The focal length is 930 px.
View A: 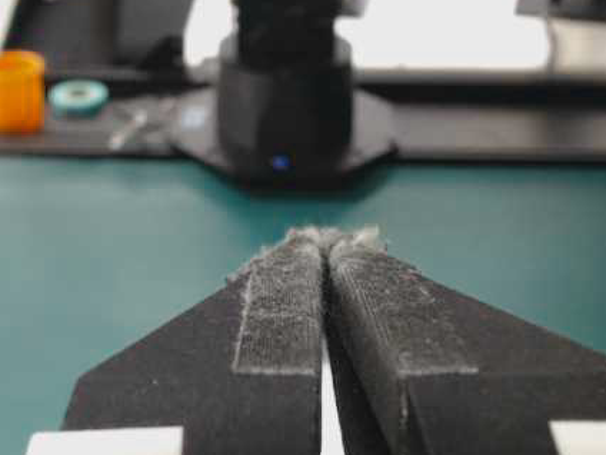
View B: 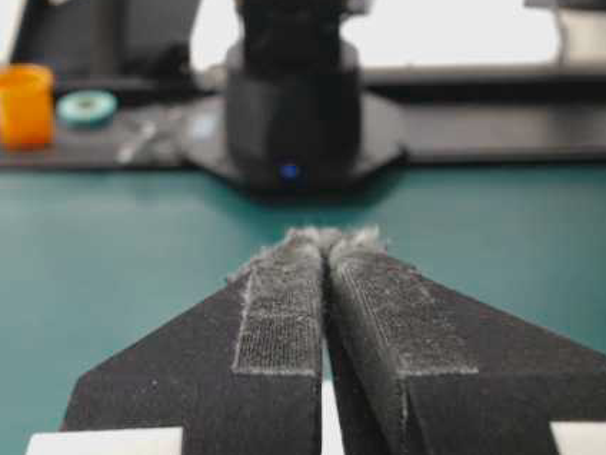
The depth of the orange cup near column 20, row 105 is 778 millimeters.
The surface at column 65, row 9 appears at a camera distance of 1629 millimeters.
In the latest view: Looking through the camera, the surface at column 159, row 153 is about 783 millimeters away.
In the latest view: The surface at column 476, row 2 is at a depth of 1015 millimeters.
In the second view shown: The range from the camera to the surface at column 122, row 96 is 871 millimeters.
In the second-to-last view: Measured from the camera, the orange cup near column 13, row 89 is 778 millimeters away.
